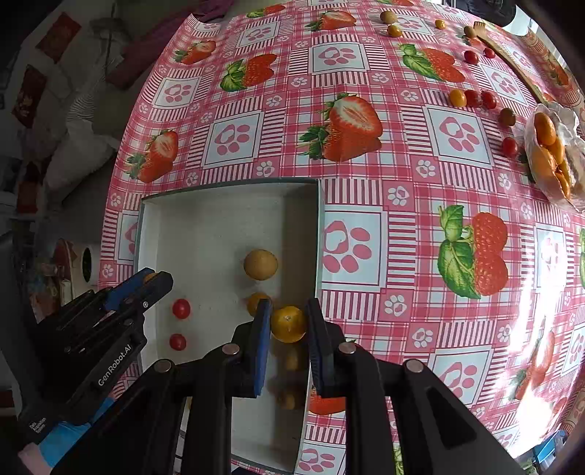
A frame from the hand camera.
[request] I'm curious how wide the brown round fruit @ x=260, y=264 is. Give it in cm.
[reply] 2.7 centimeters.
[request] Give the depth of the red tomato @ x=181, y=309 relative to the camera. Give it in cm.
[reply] 21.0 centimeters.
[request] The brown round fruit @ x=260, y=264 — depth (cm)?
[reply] 18.0 centimeters.
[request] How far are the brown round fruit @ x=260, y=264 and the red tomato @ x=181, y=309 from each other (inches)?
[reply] 4.1 inches.
